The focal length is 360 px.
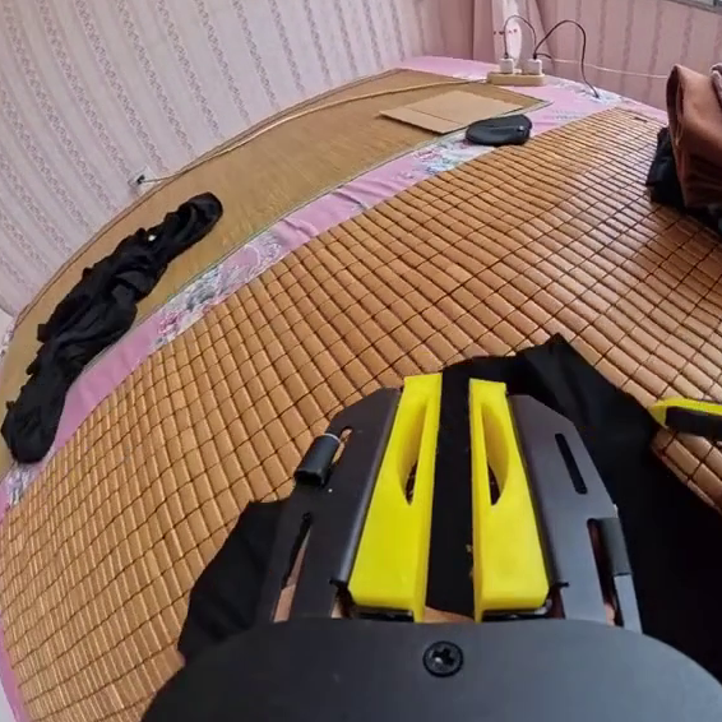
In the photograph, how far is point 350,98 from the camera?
133.8cm

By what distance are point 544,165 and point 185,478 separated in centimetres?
93.0

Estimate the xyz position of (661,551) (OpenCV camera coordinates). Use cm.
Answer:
(29.1, 19.7, 24.2)

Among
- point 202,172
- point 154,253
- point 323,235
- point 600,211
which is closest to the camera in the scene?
point 600,211

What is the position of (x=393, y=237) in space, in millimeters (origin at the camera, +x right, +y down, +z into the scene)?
(54, -231, 658)

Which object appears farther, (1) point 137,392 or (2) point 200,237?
(2) point 200,237

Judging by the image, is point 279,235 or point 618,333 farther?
point 279,235

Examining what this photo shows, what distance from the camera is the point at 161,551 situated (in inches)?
17.74

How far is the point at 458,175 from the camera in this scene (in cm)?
73.2

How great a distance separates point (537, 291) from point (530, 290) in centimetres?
1.2

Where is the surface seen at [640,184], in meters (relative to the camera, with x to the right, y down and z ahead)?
(0.577, -0.404, 0.561)

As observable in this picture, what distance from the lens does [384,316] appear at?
547 mm

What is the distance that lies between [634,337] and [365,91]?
61.73 inches

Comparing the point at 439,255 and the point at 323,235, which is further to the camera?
the point at 323,235

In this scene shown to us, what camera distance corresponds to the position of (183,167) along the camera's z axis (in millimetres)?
1496

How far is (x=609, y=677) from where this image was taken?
0.105 feet

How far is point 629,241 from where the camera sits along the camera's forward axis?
48.6 cm

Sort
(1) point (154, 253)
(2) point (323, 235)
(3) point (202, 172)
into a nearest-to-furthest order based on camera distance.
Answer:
(2) point (323, 235) → (1) point (154, 253) → (3) point (202, 172)

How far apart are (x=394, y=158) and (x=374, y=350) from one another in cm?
61.6

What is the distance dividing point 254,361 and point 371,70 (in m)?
1.85

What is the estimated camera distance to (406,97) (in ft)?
3.86

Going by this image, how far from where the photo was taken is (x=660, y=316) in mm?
393

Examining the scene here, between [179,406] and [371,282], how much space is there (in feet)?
1.28
